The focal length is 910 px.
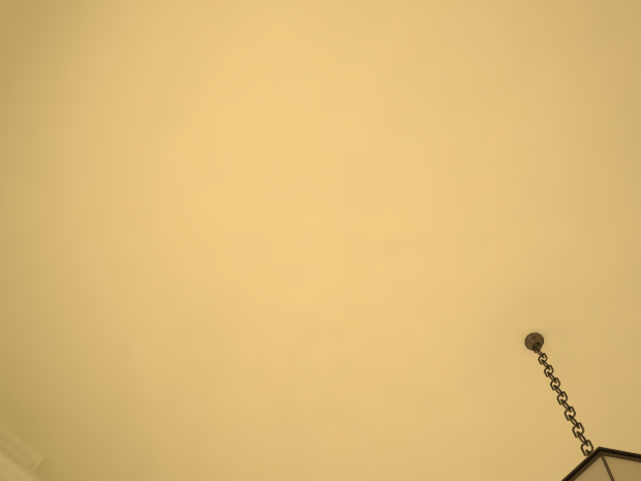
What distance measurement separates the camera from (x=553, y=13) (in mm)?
4721

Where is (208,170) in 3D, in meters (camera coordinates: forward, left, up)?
(4.98, 0.61, 0.37)

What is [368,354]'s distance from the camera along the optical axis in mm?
5151

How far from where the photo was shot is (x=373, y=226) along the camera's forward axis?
197 inches

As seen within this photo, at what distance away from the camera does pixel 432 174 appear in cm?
492

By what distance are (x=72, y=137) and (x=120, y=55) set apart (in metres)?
0.51

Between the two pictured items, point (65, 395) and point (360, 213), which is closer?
point (360, 213)

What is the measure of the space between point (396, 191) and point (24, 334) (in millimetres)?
2311

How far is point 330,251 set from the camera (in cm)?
504

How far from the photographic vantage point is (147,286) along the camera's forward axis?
5146 millimetres

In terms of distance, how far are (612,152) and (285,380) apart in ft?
7.04

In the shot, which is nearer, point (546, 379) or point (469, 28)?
point (469, 28)

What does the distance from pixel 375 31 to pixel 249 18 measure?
0.64 metres

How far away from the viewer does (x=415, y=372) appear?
515cm

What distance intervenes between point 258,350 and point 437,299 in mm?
1057

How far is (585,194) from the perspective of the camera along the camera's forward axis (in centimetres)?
489

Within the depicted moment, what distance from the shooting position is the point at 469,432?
521cm

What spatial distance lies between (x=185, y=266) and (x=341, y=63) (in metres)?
1.38

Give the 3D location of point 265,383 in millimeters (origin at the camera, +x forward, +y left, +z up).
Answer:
(5226, 323, -830)

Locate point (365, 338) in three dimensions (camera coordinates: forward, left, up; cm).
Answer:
(513, -26, -56)

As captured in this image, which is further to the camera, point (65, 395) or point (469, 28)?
point (65, 395)
